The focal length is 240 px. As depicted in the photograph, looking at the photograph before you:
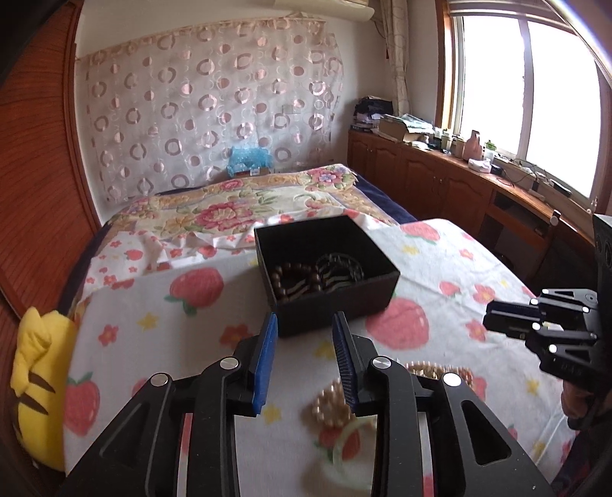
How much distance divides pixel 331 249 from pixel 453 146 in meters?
1.74

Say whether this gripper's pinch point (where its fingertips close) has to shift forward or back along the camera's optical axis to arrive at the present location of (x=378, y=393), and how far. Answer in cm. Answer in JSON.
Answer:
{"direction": "back", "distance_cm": 6.6}

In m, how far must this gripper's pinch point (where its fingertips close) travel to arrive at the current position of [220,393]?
0.07

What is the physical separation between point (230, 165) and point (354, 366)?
2.06 meters

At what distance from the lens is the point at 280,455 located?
13.6cm

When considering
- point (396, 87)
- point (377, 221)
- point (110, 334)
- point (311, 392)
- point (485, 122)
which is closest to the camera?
point (311, 392)

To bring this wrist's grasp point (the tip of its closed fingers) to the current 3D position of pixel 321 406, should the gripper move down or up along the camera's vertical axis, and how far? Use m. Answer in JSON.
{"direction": "down", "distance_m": 0.086}

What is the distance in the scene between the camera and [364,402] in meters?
0.06

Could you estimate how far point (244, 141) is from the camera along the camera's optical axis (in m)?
1.79

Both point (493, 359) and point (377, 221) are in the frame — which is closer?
point (493, 359)

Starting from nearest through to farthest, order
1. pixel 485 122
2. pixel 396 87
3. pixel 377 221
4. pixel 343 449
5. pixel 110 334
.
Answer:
pixel 343 449, pixel 110 334, pixel 377 221, pixel 485 122, pixel 396 87

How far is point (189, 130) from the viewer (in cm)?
152.3

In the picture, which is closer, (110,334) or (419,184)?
(110,334)

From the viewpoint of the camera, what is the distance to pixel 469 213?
3.731ft

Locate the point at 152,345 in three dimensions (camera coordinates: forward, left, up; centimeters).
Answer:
(20.6, 16.8, -9.4)

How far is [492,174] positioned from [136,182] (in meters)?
2.69

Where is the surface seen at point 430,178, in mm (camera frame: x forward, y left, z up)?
(1355, -834, 547)

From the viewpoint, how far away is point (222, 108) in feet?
5.05

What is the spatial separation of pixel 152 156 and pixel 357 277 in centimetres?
200.8

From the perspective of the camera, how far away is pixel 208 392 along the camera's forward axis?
0.197 feet

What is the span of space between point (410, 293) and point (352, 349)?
0.726 ft

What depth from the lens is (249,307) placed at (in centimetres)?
25.8

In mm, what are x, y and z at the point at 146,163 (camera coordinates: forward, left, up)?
(1512, 1325, 811)

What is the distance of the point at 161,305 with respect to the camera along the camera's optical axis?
9.90 inches

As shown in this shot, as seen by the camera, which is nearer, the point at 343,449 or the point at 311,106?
the point at 343,449

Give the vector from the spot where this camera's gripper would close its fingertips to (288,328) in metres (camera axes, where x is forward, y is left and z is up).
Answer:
(0.086, 0.016, -0.030)

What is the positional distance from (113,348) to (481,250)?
1.953 feet
